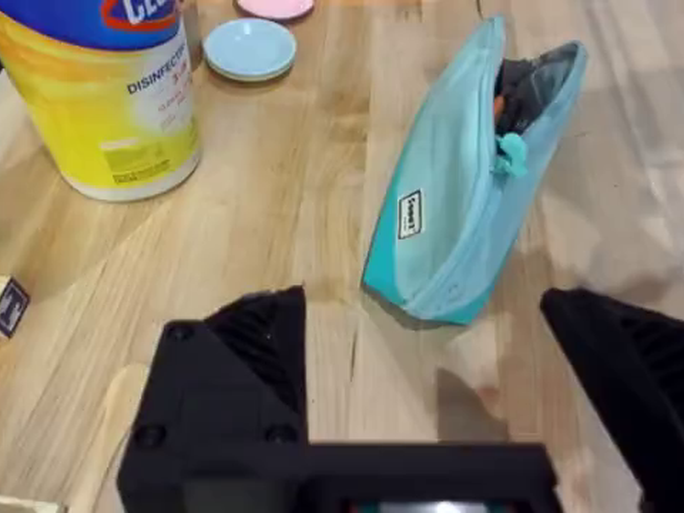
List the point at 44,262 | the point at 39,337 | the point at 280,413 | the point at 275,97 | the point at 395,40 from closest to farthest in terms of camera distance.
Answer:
the point at 280,413 → the point at 39,337 → the point at 44,262 → the point at 275,97 → the point at 395,40

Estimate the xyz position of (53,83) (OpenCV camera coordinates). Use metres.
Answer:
(-0.157, -0.094, 0.274)

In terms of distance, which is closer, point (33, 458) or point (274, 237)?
point (33, 458)

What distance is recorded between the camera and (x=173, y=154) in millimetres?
350

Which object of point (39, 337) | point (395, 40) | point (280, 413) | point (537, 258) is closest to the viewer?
point (280, 413)

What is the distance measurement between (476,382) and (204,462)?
23.2cm

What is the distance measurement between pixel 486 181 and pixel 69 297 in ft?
0.867

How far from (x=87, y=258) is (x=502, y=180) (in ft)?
0.873

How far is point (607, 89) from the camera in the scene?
0.489m

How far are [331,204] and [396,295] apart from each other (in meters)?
0.098

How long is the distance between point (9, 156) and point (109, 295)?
15.2 centimetres

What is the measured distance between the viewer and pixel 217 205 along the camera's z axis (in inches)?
14.71

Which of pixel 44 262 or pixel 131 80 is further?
pixel 44 262

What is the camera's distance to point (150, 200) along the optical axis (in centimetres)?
36.9

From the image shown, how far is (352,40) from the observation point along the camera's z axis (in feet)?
1.606

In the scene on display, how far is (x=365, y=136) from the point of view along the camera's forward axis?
425 millimetres

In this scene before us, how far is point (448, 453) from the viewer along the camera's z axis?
11.8 cm

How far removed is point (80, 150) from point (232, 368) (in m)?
0.232

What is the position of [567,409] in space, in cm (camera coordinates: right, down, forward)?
(13.5, 9.2, 32.1)

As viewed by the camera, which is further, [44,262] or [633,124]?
[633,124]

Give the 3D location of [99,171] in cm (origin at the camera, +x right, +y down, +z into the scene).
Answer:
(-16.1, -5.6, 33.5)

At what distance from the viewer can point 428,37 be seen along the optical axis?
1.651ft

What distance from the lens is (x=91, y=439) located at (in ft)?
0.917
